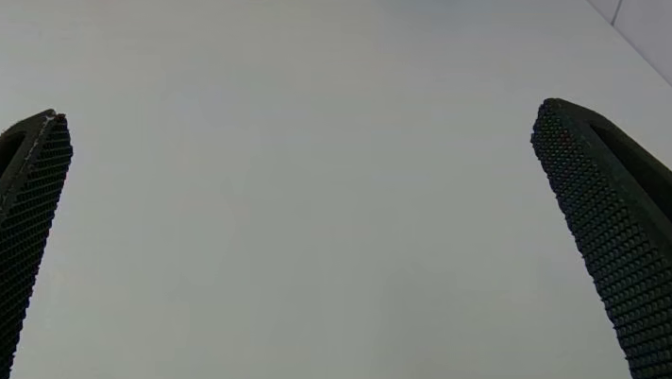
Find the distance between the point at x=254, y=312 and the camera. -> The camera is 10.2 inches from the point at x=254, y=312.
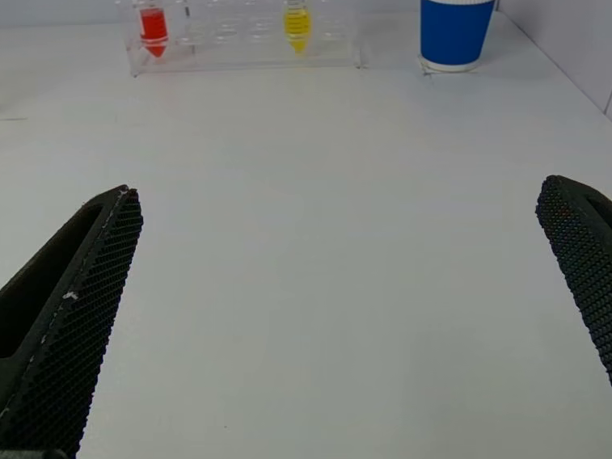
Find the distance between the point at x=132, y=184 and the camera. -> The camera is 15.0 inches from the point at x=132, y=184.
